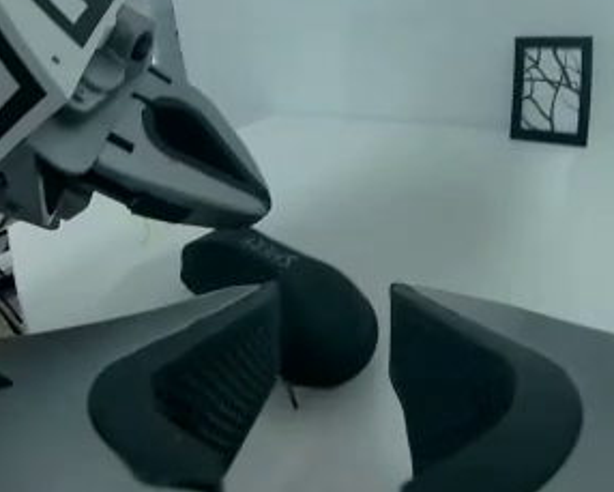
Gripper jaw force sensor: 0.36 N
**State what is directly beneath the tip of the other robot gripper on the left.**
A dark, rounded object with lettering.

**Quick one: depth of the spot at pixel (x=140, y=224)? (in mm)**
380 millimeters

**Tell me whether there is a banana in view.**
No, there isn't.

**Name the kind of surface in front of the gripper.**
A plain, pale surface.

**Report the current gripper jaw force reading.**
The gripper jaw force reads 0.36 N.

